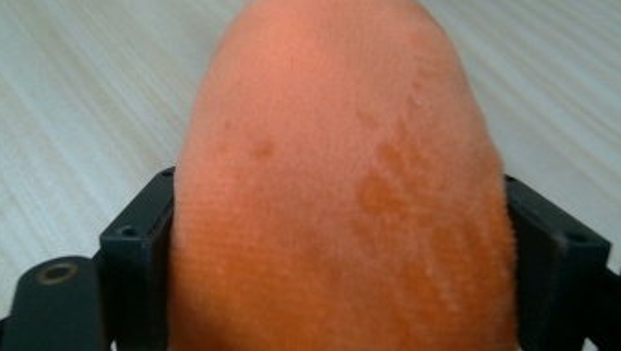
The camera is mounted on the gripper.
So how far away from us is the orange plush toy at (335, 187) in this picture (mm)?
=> Roughly 63 millimetres.
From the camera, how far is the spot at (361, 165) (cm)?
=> The depth is 6 centimetres.
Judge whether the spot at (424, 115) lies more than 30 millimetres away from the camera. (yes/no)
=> yes
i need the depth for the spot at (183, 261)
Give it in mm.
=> 67 millimetres from the camera.
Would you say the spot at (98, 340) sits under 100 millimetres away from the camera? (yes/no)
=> yes
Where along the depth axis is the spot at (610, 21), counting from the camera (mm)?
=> The depth is 173 millimetres.
